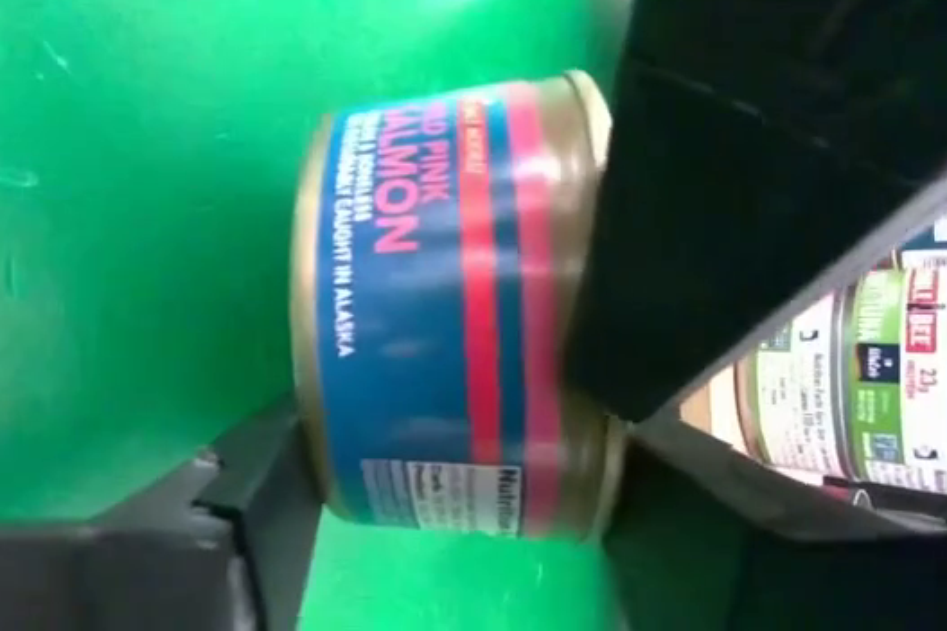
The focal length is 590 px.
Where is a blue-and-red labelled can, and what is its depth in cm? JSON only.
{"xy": [446, 198], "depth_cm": 8.0}
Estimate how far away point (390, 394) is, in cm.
8.0
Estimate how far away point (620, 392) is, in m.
0.071
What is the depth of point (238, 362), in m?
0.127
